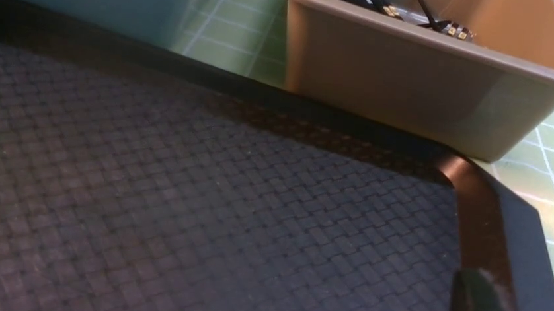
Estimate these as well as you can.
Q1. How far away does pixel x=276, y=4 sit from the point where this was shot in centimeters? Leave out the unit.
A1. 54.4

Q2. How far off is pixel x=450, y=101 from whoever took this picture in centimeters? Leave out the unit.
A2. 38.2

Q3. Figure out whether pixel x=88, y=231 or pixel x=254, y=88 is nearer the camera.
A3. pixel x=88, y=231

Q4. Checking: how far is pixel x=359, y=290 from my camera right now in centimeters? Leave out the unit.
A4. 28.9

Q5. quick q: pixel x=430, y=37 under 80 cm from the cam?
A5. yes

